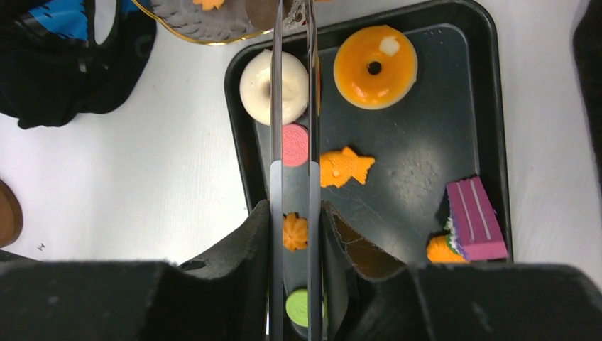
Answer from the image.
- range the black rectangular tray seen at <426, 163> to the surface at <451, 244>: 7.7 cm.
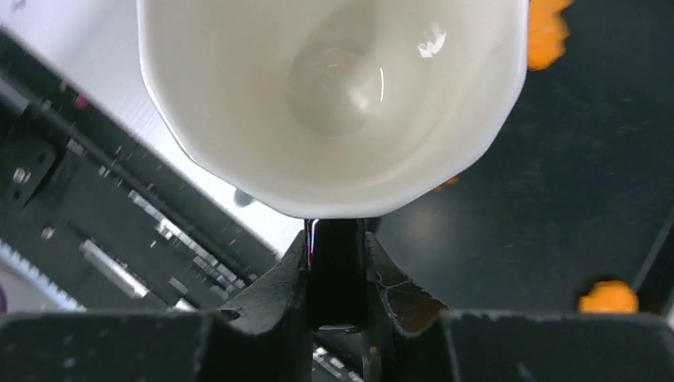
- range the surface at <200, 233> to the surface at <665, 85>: 38.9 cm.
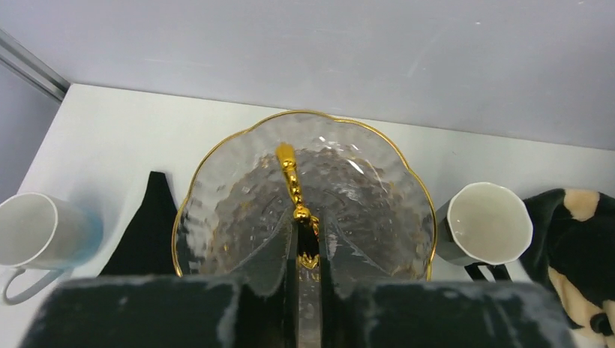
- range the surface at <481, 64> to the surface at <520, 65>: 3.8 cm.
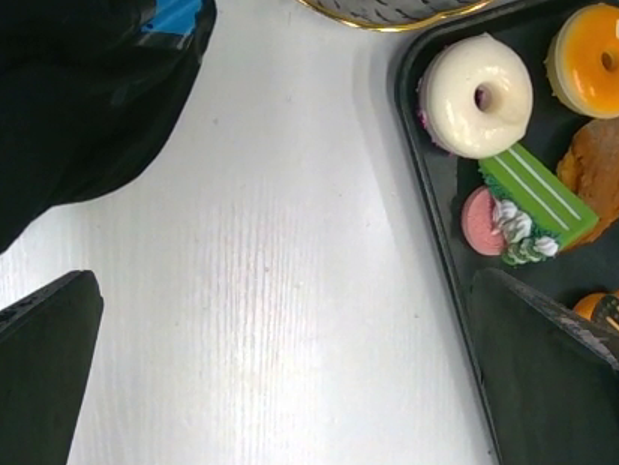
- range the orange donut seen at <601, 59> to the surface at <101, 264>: 31.8 cm.
